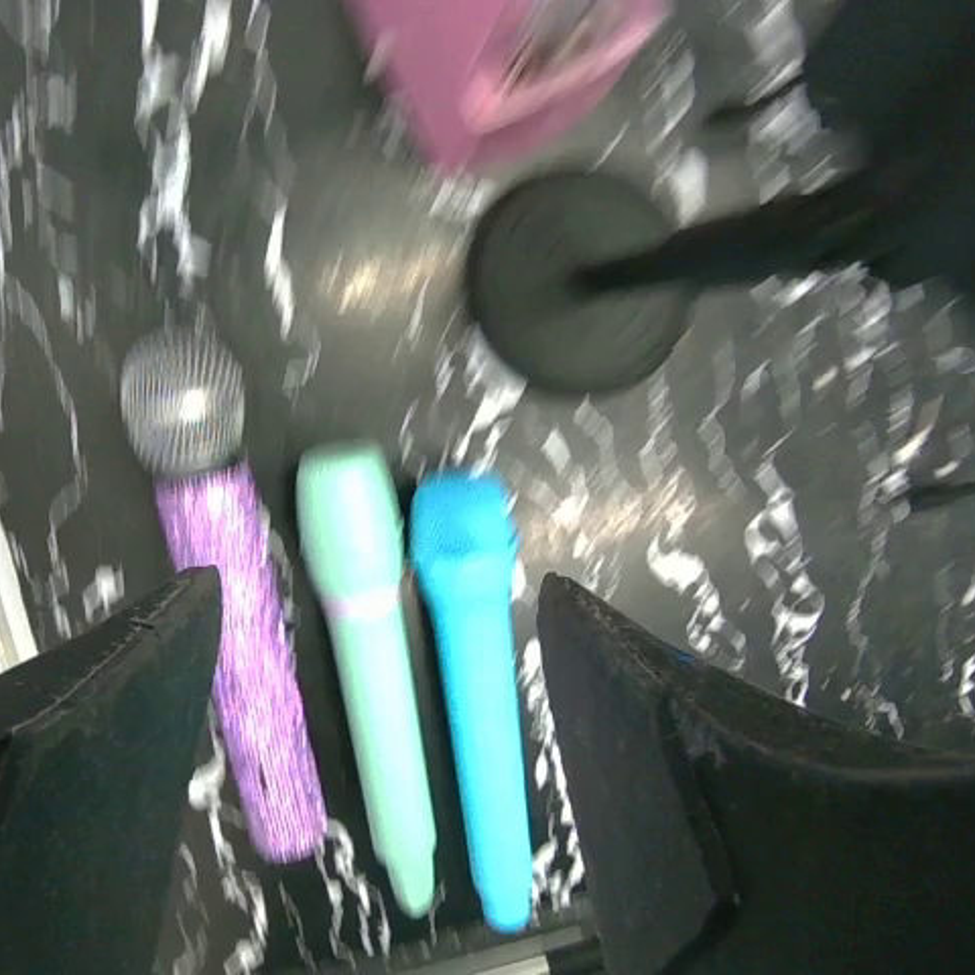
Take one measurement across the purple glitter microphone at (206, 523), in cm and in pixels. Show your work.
True span ≈ 24.3 cm
Endpoints: (169, 329), (272, 862)
Apparent span = sqrt((272 - 169)^2 + (862 - 329)^2) = 543 px
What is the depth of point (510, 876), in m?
0.393
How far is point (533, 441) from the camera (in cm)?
38.3
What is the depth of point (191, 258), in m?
0.346
